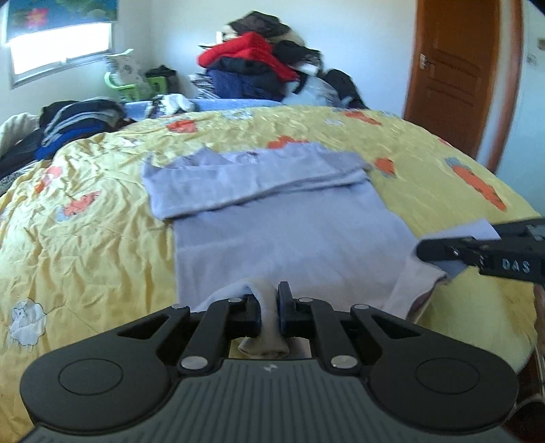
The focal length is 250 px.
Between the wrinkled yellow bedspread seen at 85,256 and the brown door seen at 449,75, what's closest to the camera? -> wrinkled yellow bedspread
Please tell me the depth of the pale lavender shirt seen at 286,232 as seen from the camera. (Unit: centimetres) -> 30.1
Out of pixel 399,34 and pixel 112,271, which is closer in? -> pixel 112,271
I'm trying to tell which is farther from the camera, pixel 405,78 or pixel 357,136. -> pixel 405,78
